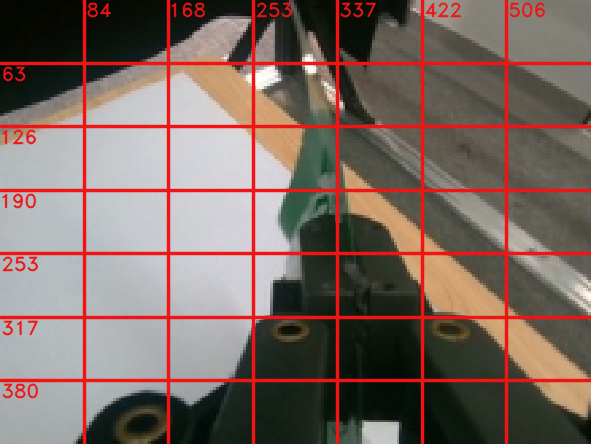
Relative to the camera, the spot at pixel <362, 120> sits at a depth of 1.5 meters.
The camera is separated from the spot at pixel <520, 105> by 1.5 meters.
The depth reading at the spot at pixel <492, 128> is 1.4 meters.
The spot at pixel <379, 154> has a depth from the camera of 1.4 meters.
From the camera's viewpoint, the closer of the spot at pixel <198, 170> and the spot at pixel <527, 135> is the spot at pixel <198, 170>.
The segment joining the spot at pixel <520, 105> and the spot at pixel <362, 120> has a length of 0.5 meters.
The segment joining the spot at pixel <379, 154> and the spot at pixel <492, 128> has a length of 0.4 meters.
